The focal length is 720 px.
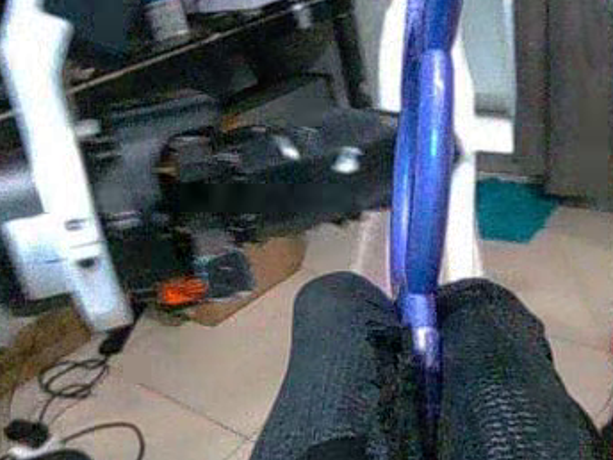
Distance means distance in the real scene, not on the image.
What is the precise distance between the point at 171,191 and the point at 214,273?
0.98 inches

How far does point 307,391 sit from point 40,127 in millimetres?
130

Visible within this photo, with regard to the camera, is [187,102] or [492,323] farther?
[187,102]

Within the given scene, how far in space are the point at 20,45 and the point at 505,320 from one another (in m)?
0.137

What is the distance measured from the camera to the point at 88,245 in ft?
0.591

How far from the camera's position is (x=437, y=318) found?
0.086 m

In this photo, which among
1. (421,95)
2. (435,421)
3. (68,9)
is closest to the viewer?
(435,421)

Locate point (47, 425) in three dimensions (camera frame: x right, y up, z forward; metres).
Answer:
(-0.552, -0.418, 1.574)

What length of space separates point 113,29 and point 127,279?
63mm

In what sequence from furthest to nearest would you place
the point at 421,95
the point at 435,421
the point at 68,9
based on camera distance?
the point at 68,9 > the point at 421,95 > the point at 435,421

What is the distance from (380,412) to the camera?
67 mm

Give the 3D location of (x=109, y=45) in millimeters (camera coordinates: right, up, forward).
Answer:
(-48, 46, 181)

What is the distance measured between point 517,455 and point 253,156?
5.47 inches

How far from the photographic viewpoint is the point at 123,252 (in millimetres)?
186

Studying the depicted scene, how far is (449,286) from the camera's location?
92 millimetres

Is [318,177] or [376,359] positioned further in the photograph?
[318,177]

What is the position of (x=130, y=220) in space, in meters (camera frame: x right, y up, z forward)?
(-0.044, 0.003, 0.185)

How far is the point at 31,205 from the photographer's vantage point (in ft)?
0.608

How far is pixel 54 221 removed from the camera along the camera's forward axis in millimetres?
180

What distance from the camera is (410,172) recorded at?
0.094 meters

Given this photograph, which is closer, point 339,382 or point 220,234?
point 339,382

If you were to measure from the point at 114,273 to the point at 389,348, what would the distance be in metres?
0.124

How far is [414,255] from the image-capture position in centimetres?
8.9
